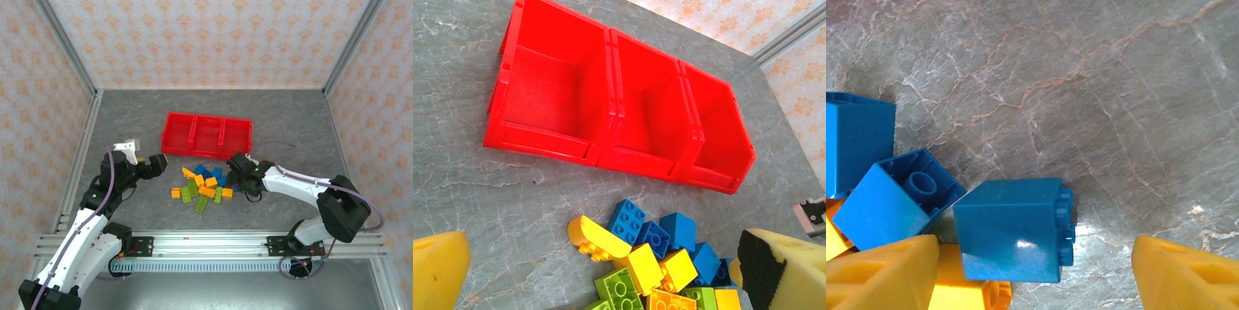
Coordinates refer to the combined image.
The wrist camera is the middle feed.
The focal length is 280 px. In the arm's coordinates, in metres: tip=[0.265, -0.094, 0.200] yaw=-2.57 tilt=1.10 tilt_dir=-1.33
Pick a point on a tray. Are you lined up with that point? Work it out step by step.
Tray: pixel (609, 158)
Where the gripper would land if lowered vertically: (485, 285)
Offset right in the image ≈ 0.100 m
Offset up in the image ≈ 0.128 m
Image right, in the arm's axes = (cos(yaw), sin(yaw)) = (cos(-2.57), sin(-2.57)) = (-0.841, -0.541)
Image up, in the arm's axes = (-sin(yaw), cos(yaw)) = (0.541, -0.841)
Move = offset right * image right + offset up * image up = 0.100 * (-0.841, -0.541) + 0.128 * (0.541, -0.841) = (-0.015, -0.162) m
Target = tip + move = (0.265, -0.094) + (-0.015, -0.162) = (0.250, -0.256) m
Distance to move = sqrt((-0.015)^2 + (-0.162)^2) = 0.163 m
Lined up (within 0.02 m)? 0.163 >= 0.02, so no
